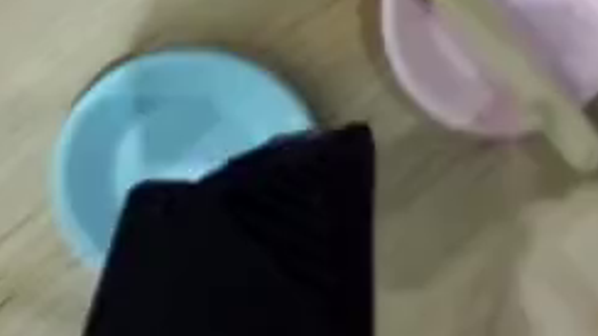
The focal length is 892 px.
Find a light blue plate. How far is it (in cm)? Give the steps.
Location: (172, 141)
Opposite edges: (54, 201), (260, 68)
Span in pixels = √((260 - 54)² + (201 - 68)²) = 245 px
Actual span ≈ 7.1 cm
Distance from the camera = focal length · actual span / span in pixels = 892 · 7.1 / 245 = 25.8 cm
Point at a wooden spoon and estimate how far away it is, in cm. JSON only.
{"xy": [486, 23], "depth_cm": 26.5}
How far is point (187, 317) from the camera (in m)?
0.114
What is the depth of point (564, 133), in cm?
27.7
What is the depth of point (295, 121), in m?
0.268
